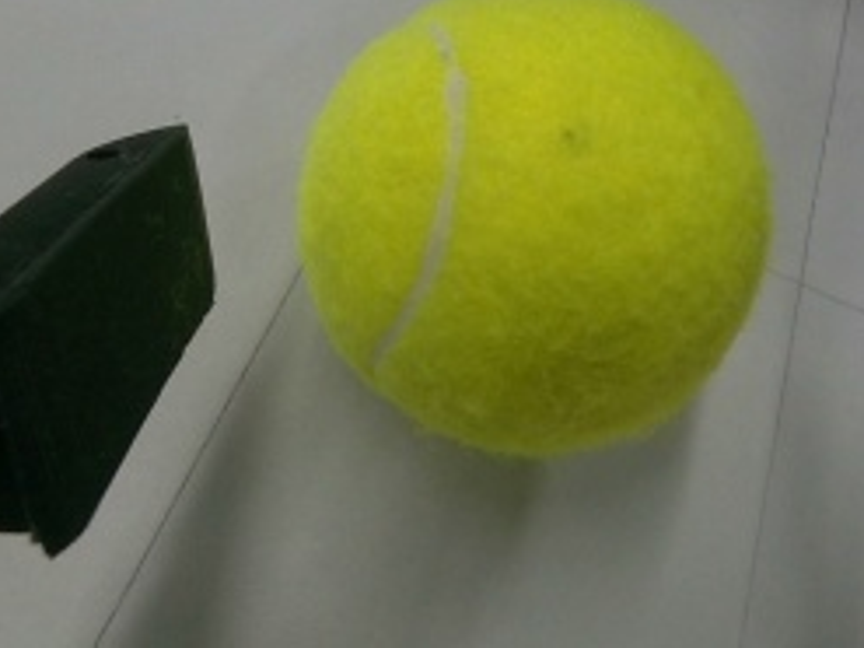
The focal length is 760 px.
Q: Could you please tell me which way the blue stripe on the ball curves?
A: The ball's stripe is whitish, not blue.
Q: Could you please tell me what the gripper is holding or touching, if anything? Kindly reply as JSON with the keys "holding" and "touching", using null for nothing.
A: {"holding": null, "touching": null}
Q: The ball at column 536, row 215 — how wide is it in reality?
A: About 5.8 centimetres.
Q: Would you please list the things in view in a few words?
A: Tennis ball, dark gripper finger, pale lined surface.
